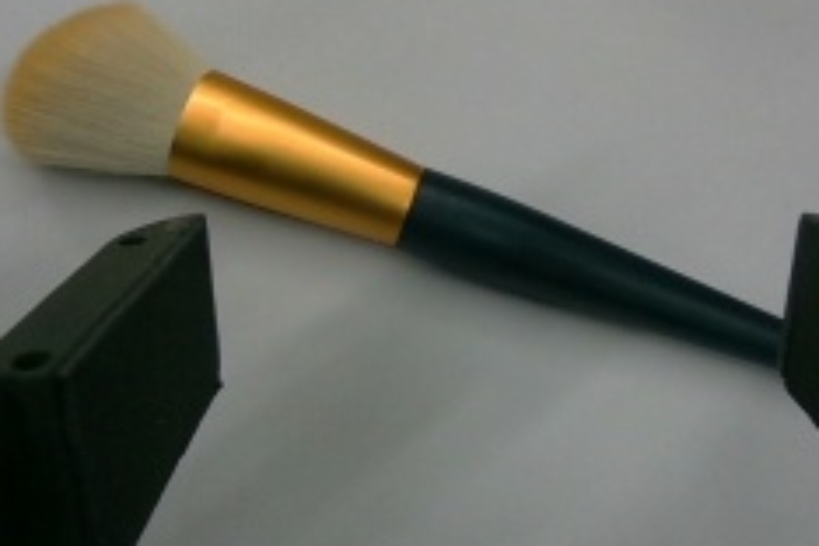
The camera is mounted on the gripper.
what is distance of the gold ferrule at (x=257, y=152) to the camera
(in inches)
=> ~5.8 in.
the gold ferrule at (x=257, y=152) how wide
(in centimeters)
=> ~1.9 cm.
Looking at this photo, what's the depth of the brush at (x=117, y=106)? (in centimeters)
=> ~14.3 cm.
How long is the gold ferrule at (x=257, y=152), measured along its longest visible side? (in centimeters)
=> ~4.7 cm.
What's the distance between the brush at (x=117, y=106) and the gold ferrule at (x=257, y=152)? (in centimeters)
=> ~2.7 cm.
